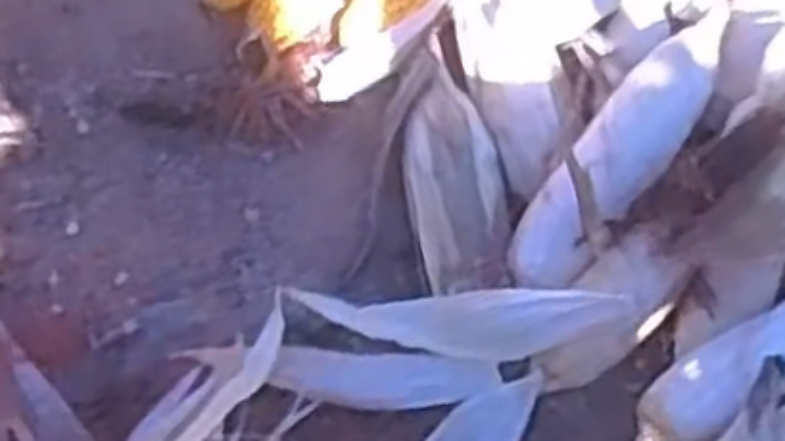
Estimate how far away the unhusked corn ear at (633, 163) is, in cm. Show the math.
Edge pixels: (727, 5), (519, 286)
Actual size ≈ 21.8 cm
Apparent size = √((727 - 519)² + (286 - 5)²) = 350 px
Focal length ≈ 1250 px
Depth = focal length · actual size / apparent size = 1250 · 21.8 / 350 = 77.9 cm
